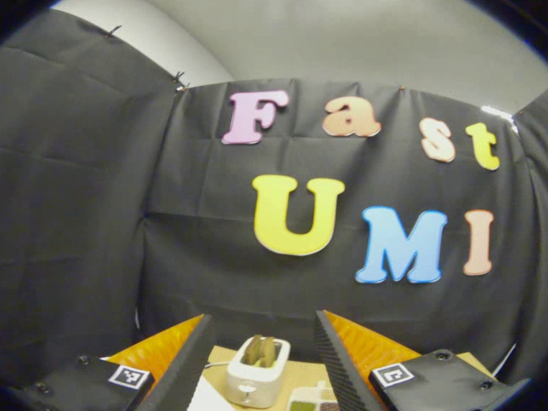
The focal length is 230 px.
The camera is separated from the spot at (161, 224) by 53.3 centimetres.
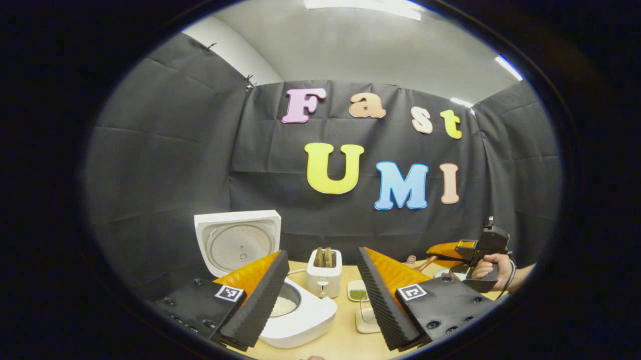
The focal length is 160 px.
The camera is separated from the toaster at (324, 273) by 51.9 centimetres.
